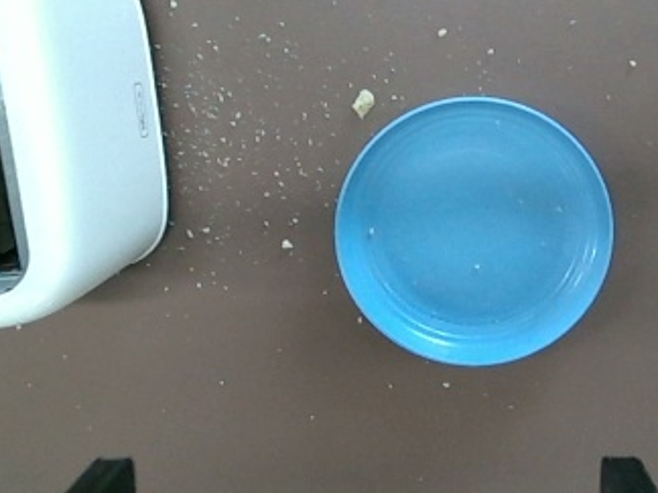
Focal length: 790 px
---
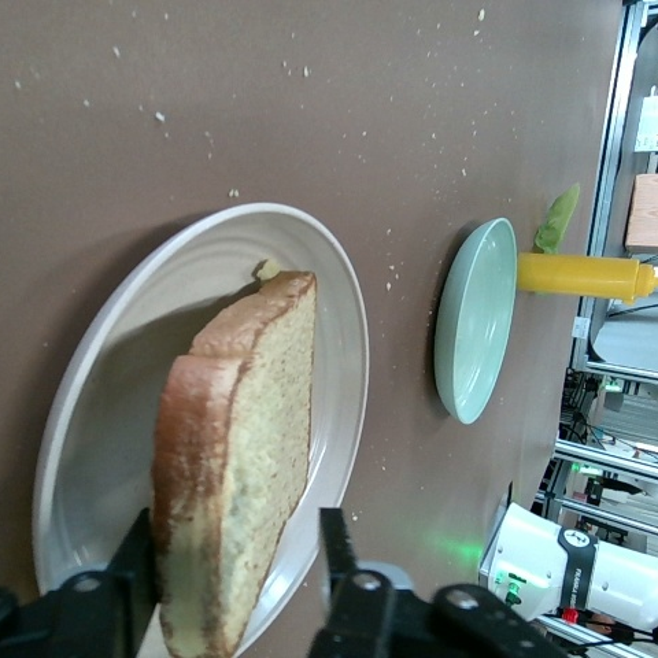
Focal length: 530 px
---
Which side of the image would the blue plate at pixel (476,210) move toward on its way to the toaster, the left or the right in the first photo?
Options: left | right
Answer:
left
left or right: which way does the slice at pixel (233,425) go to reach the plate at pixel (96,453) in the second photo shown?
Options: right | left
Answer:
left
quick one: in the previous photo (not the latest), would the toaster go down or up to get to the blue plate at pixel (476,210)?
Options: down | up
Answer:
down
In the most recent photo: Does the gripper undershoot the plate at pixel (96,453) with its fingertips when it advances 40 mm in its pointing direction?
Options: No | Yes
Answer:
No
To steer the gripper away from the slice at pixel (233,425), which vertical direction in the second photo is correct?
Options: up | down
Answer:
down
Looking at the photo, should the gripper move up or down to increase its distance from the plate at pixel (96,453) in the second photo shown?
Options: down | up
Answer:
down
